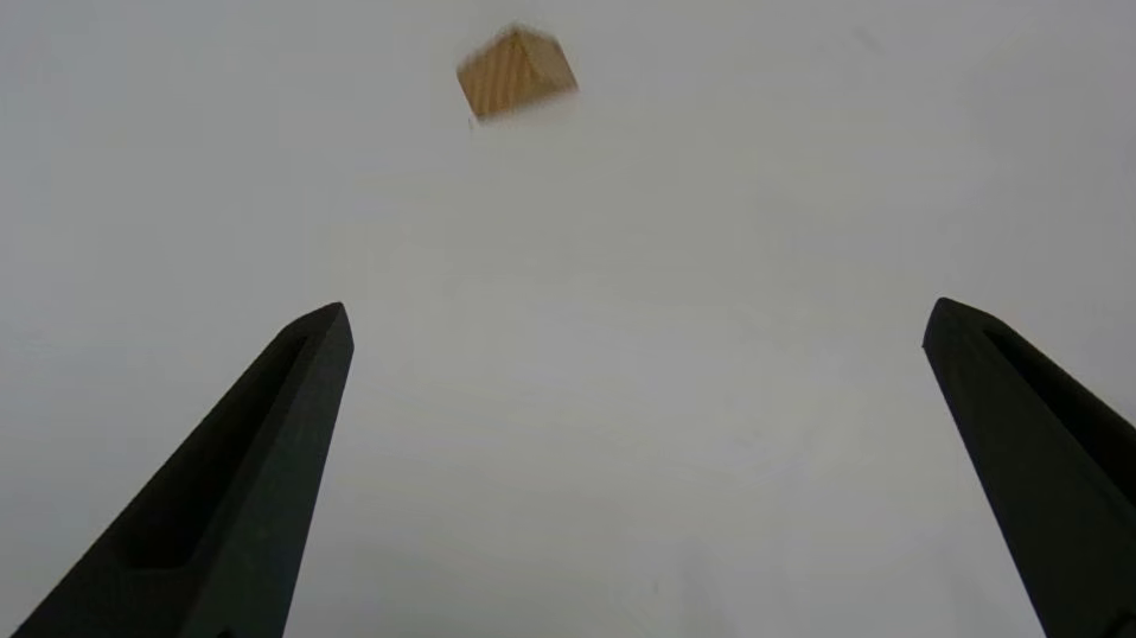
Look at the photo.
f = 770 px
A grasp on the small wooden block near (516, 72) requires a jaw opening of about 29 mm.
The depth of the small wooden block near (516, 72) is 312 mm.
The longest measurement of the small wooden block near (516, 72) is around 45 mm.
